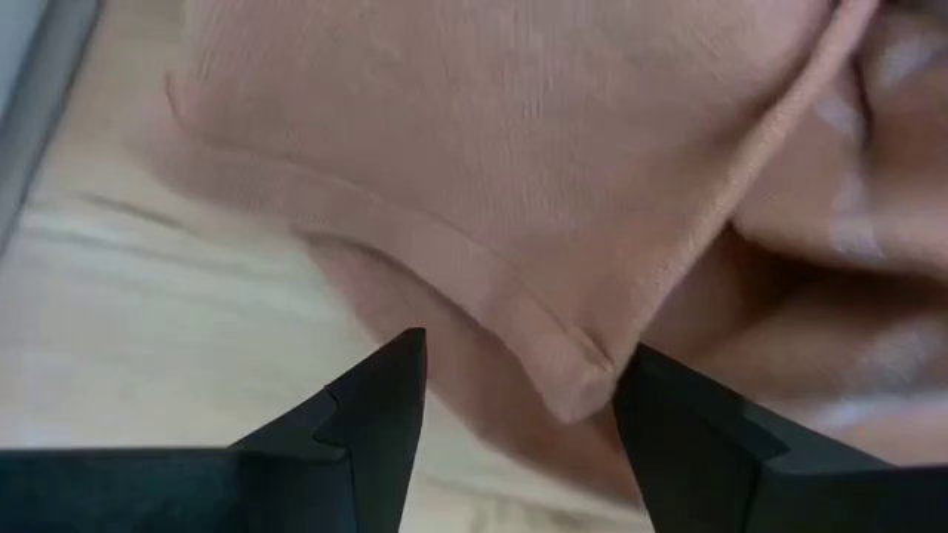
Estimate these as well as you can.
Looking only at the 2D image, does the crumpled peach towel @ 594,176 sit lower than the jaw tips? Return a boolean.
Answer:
False.
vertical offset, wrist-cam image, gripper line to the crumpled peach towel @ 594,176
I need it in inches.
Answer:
Offset is 1.4 inches up.
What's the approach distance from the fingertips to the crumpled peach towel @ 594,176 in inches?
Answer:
The crumpled peach towel @ 594,176 is 0.6 inches ahead.
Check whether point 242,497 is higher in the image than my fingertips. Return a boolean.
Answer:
False.
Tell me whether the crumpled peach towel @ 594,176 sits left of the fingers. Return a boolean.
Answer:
False
